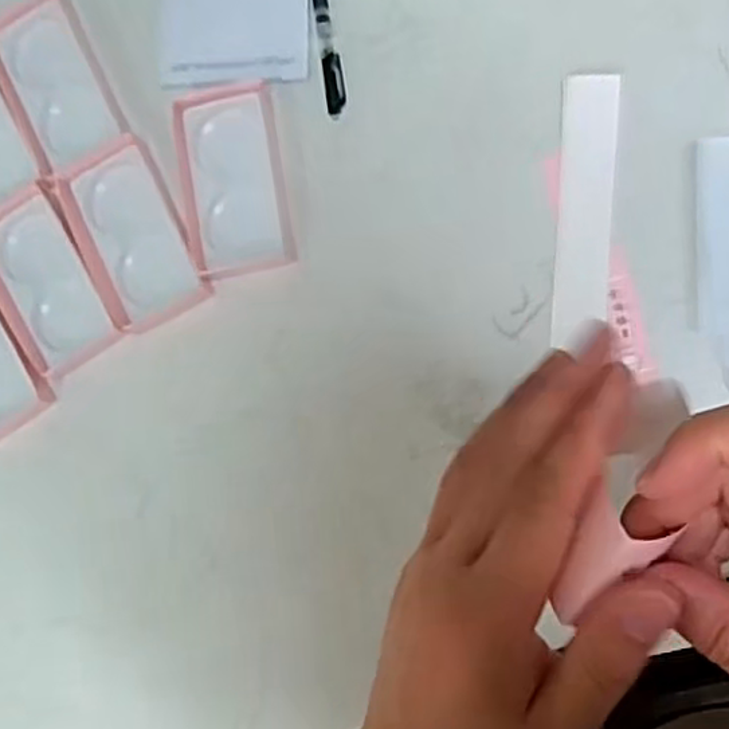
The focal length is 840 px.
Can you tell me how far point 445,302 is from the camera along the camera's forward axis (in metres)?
0.682

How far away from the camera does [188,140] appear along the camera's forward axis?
0.729 m

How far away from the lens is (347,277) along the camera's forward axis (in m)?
0.699

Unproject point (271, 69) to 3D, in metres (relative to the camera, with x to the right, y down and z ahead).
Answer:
(-0.073, -0.239, 0.726)

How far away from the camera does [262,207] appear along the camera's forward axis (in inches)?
28.18

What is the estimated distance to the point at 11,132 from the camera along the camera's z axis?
0.776 meters

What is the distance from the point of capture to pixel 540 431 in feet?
0.859

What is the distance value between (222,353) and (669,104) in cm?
39.7

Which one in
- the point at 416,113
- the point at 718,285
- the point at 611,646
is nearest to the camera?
the point at 611,646

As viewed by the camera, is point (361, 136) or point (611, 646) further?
point (361, 136)

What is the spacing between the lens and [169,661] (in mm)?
703

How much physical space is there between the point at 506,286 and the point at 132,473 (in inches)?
13.76

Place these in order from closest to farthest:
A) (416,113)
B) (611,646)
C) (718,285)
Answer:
(611,646) < (718,285) < (416,113)

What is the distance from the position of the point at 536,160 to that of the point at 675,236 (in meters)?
0.124

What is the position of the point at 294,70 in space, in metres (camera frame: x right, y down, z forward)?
(-0.054, -0.238, 0.724)

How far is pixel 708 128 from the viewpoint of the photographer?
615 millimetres

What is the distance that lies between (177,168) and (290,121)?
0.331 ft

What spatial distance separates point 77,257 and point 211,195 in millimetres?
125

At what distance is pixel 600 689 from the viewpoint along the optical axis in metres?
0.240

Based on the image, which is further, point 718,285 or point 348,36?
point 348,36

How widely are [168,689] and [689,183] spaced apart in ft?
1.893

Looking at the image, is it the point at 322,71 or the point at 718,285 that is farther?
the point at 322,71

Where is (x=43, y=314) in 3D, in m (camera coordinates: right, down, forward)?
(-0.267, -0.039, 0.744)
